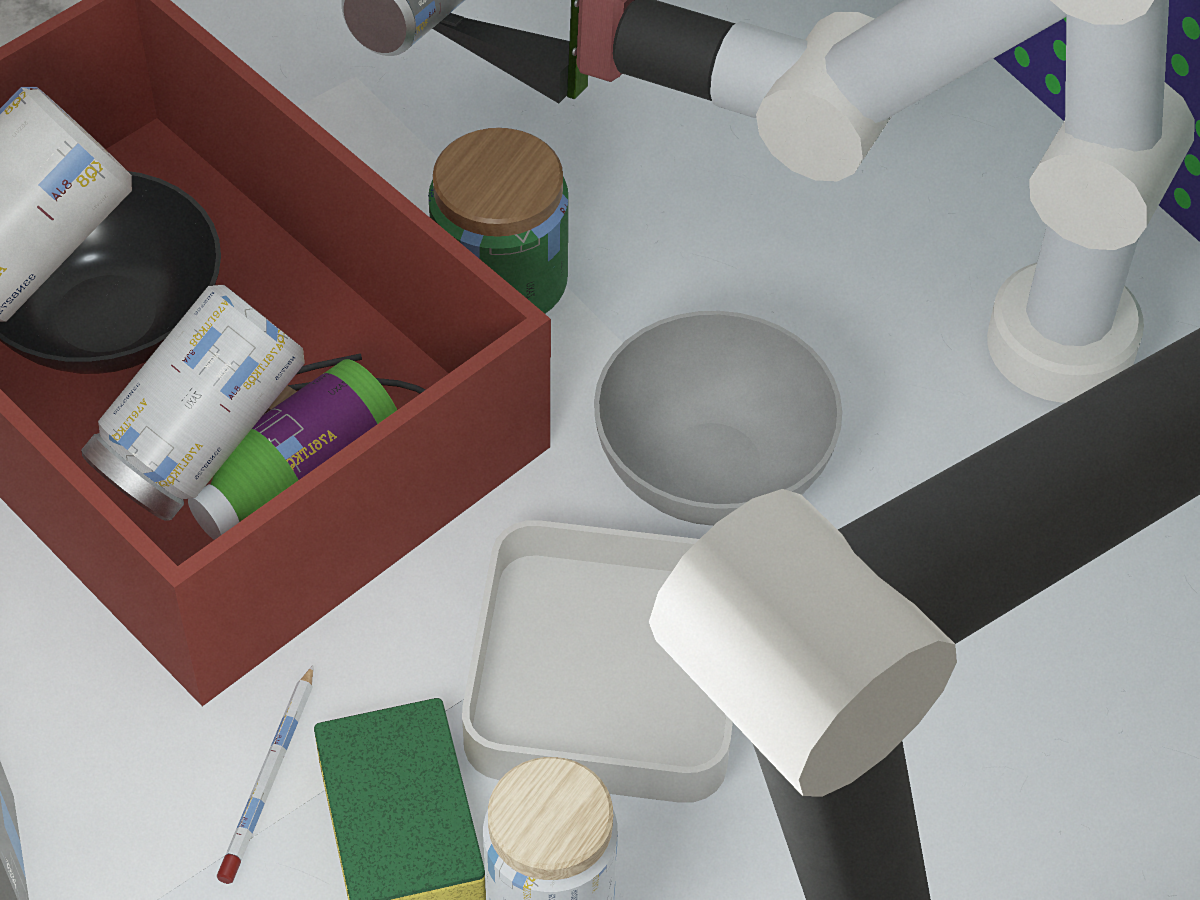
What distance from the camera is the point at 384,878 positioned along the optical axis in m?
1.193

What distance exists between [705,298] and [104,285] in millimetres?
373

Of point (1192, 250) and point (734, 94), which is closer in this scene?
point (734, 94)

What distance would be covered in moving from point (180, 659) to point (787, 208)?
503 millimetres

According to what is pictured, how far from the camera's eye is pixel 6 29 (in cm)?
254.7

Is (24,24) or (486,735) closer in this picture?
(486,735)

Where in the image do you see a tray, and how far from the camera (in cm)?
(588,665), 131.2 cm

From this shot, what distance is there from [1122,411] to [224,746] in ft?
2.236

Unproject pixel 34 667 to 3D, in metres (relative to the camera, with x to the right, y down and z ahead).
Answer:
(-0.313, 0.120, 1.308)

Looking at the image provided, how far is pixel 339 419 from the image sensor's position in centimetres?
134.0

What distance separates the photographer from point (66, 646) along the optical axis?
131.7cm

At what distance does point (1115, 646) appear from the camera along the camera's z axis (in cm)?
133.0

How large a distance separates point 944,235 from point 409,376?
35.7 centimetres

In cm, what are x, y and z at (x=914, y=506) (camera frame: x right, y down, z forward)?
(9.3, 1.7, 69.6)

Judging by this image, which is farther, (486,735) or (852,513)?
(852,513)

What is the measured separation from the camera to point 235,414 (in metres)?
1.292

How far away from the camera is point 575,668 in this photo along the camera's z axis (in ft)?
4.299

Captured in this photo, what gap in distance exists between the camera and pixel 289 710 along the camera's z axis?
1285 mm

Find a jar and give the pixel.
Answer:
(507, 208)
